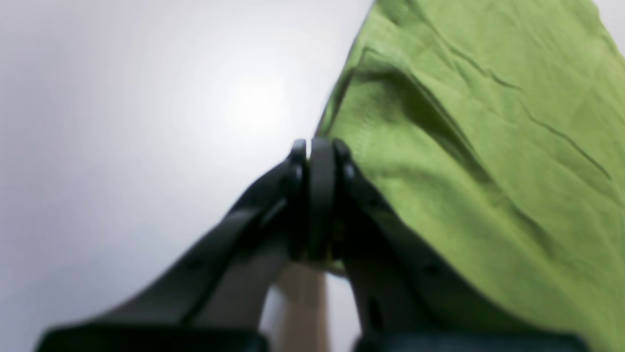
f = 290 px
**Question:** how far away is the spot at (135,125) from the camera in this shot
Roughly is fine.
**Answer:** 11 centimeters.

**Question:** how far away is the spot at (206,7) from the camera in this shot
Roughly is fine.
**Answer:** 13 centimeters.

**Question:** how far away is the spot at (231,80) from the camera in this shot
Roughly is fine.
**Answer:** 12 centimeters.

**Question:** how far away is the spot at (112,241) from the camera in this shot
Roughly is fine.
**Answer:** 10 centimeters.

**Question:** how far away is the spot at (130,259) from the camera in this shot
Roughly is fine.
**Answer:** 10 centimeters.

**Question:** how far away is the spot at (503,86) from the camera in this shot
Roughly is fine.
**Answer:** 19 centimeters.

